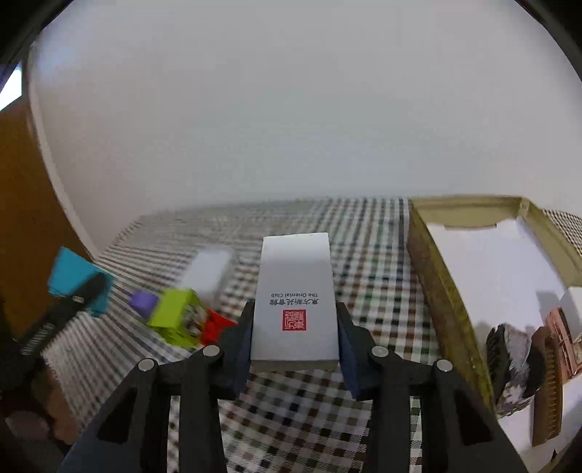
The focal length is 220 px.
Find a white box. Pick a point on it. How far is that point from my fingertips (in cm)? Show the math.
Where the fingertips would meet: pixel (296, 308), depth: about 12.9 cm
White box: pixel (295, 319), depth: about 10.2 cm
Forward = object depth - fingertip depth = 10.2 - 12.9 = -2.7 cm
Right of the fingertips: about 0.0 cm
Down from the fingertips: about -0.3 cm
Distance = sqrt(forward^2 + right^2 + down^2) = sqrt((-2.7)^2 + 0.0^2 + (-0.3)^2) = 2.7 cm
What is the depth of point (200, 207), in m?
0.501
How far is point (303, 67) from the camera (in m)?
0.257
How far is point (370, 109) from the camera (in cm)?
27.3
